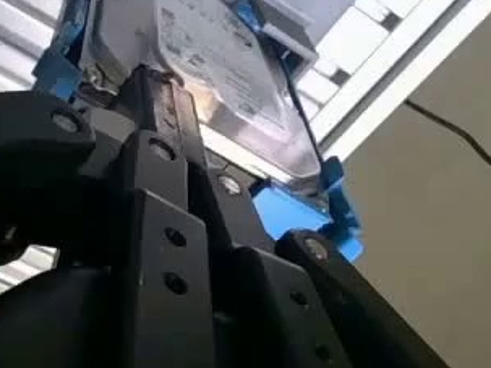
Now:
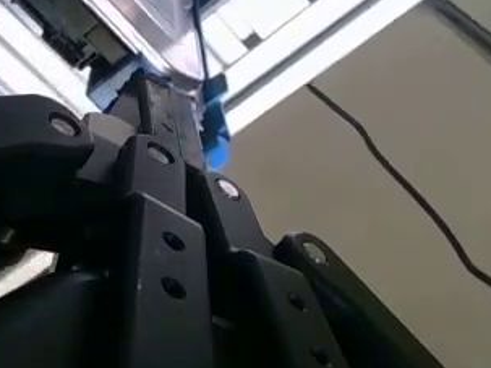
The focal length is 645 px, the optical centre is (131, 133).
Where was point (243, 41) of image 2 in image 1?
[332, 78]
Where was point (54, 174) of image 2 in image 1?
on the gripper
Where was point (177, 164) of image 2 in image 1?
on the gripper
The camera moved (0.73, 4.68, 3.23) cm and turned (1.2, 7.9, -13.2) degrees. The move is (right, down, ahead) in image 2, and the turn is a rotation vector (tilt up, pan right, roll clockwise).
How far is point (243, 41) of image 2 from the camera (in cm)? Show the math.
Match in image 1: (332, 78)
Lens distortion: small
Without the rotation = (332, 78) rotated by (-1.2, -7.9, 13.2) degrees = (244, 129)
Parallax in y = 129 − 41 = 88 px
Pixels from centre = 129 − 133 = -4 px
Depth = (focal length × move down − pixels from centre × move ahead) / parallax = (645 × 4.68 − (-4) × 3.23) / 88 = (3018.6 − (-12.92)) / 88 = 3031.52 / 88 = 34.4 cm
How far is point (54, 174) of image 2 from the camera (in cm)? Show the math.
Match in image 1: it moves with the camera, so can't triangulate
Depth ≈ 10.7 cm
